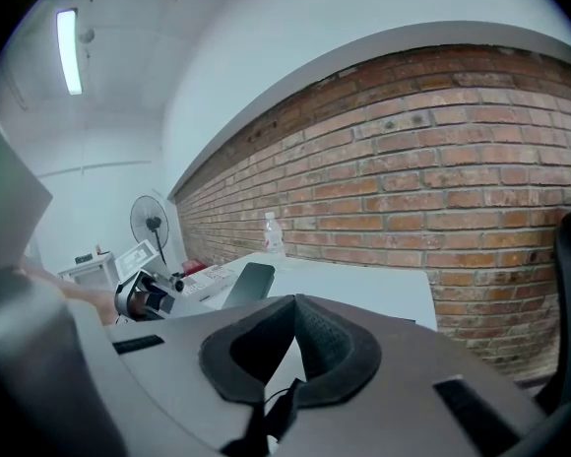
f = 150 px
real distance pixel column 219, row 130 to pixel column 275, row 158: 360 millimeters
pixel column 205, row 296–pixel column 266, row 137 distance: 718 millimeters
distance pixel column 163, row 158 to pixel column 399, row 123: 2994 millimeters
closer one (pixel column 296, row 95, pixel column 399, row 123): Pixel column 399, row 123
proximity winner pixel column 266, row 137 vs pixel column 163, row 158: Pixel column 266, row 137
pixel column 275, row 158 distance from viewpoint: 644 millimeters
